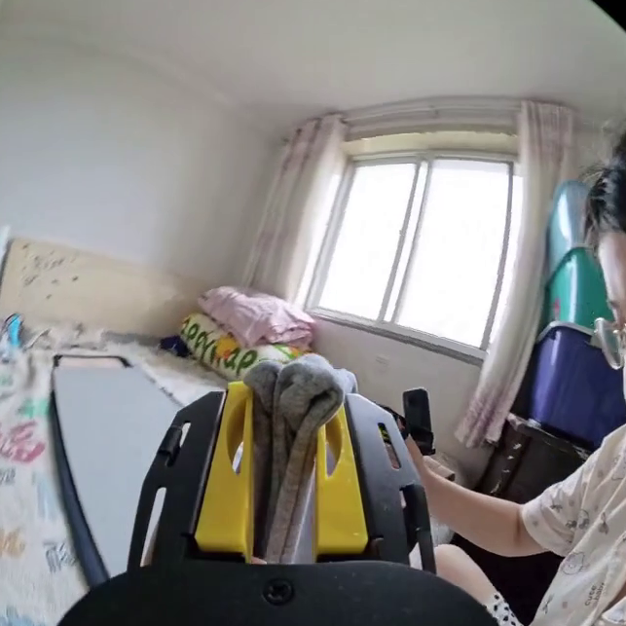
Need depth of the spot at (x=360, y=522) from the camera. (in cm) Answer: 5.6 centimeters
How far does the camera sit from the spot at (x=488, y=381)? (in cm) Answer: 109.6 centimeters
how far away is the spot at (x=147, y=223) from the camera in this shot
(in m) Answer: 1.813 meters
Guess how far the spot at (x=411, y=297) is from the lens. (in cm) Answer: 182.0 centimeters
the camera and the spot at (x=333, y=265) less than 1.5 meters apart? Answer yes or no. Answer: no
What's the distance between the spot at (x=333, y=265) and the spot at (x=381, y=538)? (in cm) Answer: 226.3 centimeters
